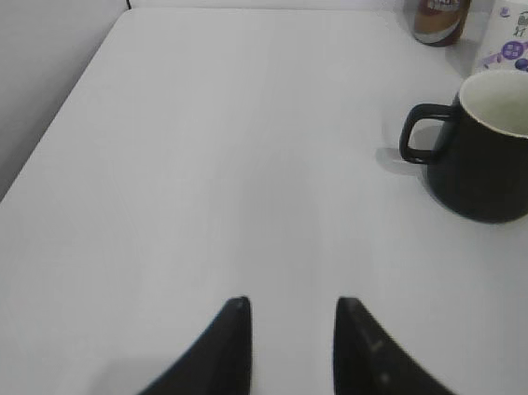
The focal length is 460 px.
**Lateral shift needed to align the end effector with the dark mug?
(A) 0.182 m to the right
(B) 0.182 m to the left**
A

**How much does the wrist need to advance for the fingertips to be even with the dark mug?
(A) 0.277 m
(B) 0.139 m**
A

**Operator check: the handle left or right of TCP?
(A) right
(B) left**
A

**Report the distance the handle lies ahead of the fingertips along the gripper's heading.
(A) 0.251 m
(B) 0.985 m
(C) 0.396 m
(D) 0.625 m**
A

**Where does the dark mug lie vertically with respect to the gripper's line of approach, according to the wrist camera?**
0.004 m up

